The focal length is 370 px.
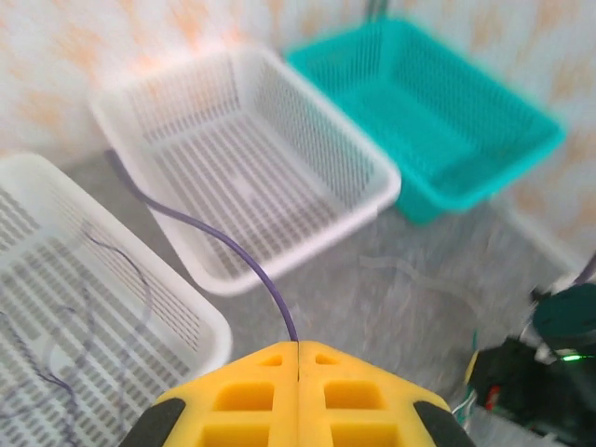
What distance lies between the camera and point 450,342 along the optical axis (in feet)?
1.432

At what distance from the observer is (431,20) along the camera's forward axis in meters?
0.598

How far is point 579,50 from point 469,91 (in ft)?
0.484

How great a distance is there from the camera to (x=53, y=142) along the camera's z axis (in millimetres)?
500

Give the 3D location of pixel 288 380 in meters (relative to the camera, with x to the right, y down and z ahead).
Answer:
(-0.001, 0.030, 0.071)

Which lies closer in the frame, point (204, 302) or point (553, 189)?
point (204, 302)

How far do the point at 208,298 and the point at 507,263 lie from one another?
1.331 feet

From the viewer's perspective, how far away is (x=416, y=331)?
0.440 m

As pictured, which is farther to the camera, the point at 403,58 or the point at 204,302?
the point at 403,58

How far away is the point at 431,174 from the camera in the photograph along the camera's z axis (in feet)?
1.898

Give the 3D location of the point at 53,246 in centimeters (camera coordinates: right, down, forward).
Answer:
(-30.1, 2.8, 45.6)

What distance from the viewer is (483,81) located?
0.561m

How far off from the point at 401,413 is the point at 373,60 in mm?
695

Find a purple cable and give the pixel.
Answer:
(224, 238)

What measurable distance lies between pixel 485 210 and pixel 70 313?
57.3 cm

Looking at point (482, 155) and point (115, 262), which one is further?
point (482, 155)

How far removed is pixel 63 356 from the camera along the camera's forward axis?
388 millimetres

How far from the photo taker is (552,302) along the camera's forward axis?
0.255m
